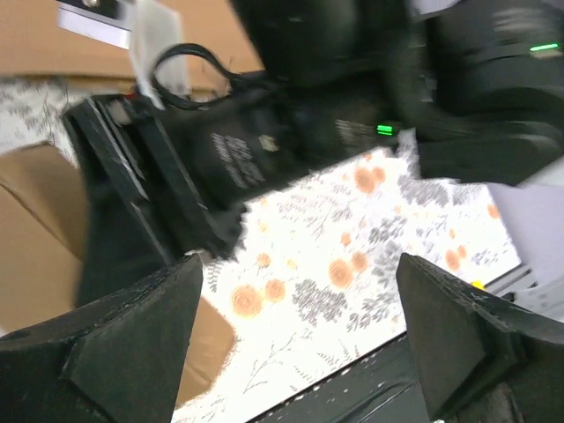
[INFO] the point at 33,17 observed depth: 41 cm
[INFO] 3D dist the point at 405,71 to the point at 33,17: 44 cm
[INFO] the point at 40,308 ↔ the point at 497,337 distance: 22 cm
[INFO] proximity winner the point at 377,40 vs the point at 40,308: The point at 377,40
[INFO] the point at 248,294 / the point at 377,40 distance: 34 cm
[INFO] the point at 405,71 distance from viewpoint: 15 cm
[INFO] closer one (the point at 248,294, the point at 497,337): The point at 497,337
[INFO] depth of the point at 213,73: 50 cm
